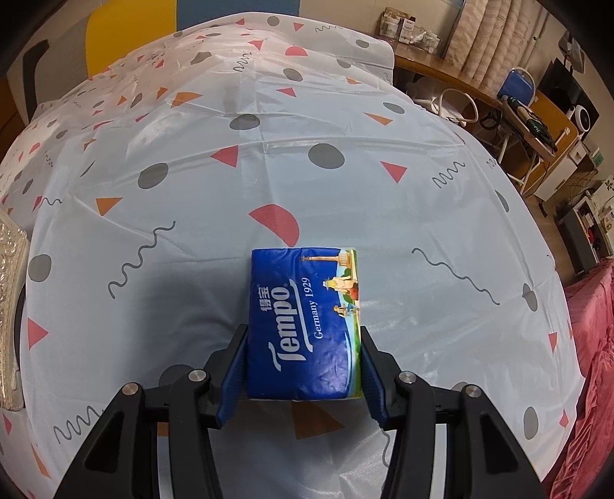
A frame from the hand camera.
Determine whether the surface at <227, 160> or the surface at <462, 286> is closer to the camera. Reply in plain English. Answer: Between the surface at <227, 160> and the surface at <462, 286>, the one that comes first in depth is the surface at <462, 286>.
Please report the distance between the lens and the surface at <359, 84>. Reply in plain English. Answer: The distance between the lens and the surface at <359, 84> is 27.7 cm.
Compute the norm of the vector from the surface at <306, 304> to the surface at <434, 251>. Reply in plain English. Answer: In the real scene, the surface at <306, 304> and the surface at <434, 251> are separated by 11.2 cm, point to point.
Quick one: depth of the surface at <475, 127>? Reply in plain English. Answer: Along the camera's viewing axis, the surface at <475, 127> is 56.7 cm out.
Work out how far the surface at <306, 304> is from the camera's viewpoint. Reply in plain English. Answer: The range from the camera to the surface at <306, 304> is 10.4 cm.
